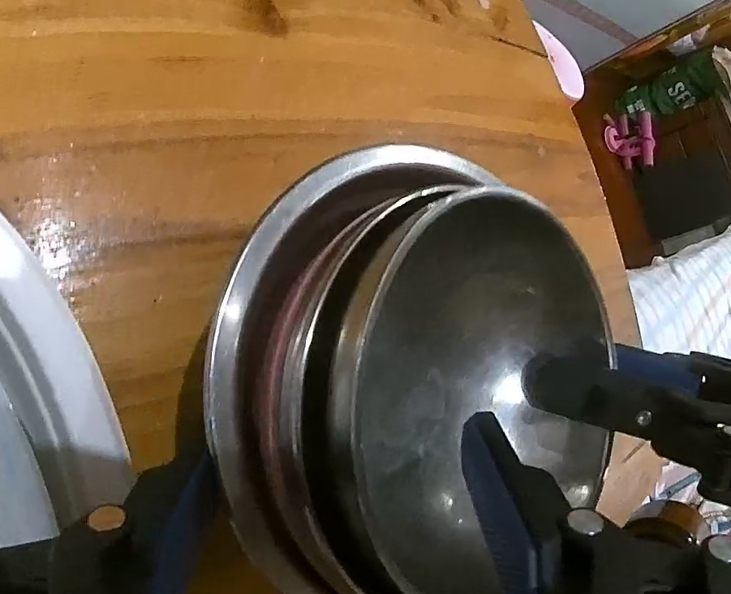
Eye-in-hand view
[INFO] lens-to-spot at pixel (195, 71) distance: 0.169 metres
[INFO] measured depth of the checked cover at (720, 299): 1.022 metres
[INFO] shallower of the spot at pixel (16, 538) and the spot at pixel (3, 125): the spot at pixel (16, 538)
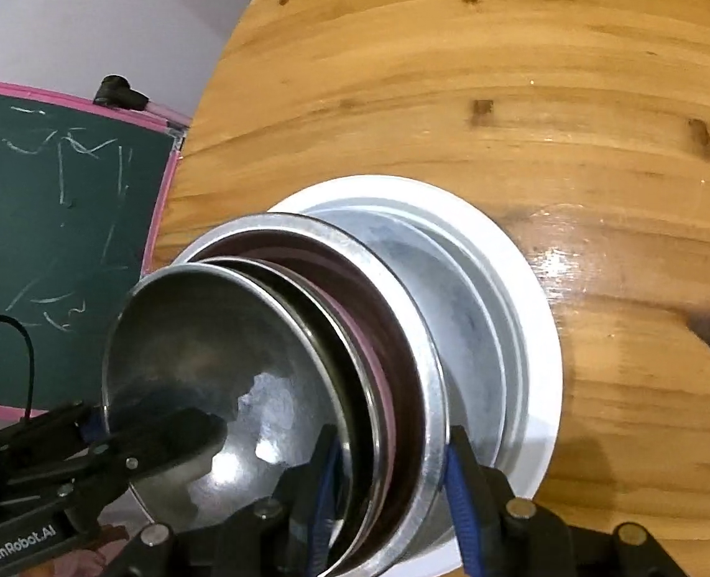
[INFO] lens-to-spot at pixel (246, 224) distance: 0.144 metres
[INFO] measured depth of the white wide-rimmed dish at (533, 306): 0.152 metres
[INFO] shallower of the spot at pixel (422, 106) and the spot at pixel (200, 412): the spot at pixel (200, 412)
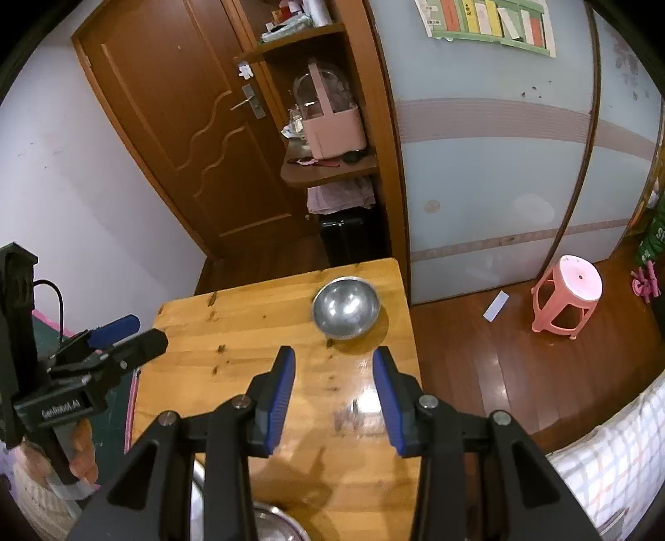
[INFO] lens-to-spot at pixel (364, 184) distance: 0.994 metres
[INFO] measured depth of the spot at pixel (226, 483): 0.044 metres
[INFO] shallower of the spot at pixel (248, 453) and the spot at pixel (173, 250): the spot at pixel (248, 453)
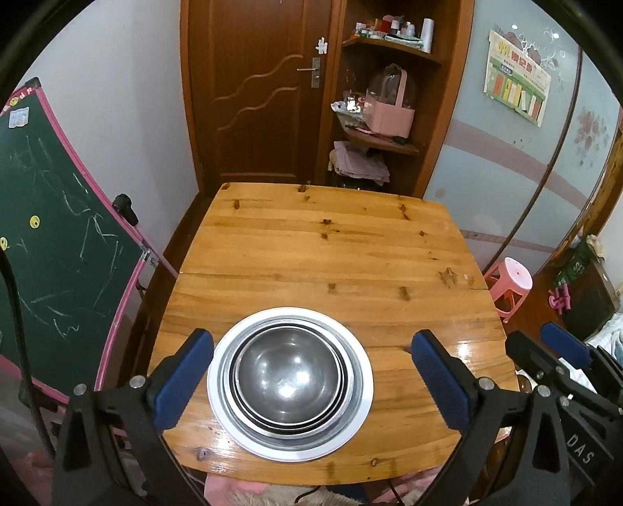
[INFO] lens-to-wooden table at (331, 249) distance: 0.484 metres
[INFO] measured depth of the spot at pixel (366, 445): 0.251 metres
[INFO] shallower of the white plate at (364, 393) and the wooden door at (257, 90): the white plate
